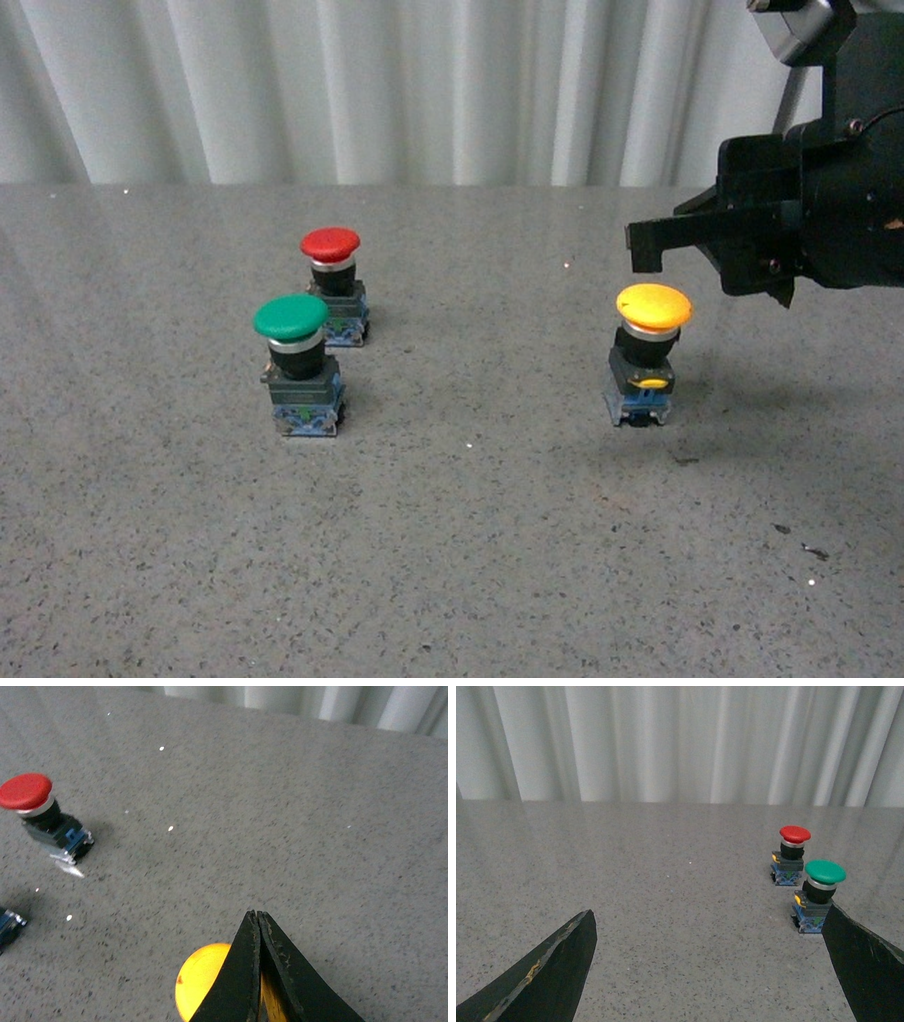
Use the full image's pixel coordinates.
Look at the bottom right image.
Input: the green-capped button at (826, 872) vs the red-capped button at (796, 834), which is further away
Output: The red-capped button
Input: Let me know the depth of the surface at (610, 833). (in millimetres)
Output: ~517 millimetres
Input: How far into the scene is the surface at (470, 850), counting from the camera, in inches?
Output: ~18.0 inches
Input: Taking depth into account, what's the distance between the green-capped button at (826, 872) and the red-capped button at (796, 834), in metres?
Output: ~0.088 metres
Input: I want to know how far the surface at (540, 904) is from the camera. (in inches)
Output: ~13.4 inches
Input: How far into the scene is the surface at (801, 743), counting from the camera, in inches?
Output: ~24.6 inches
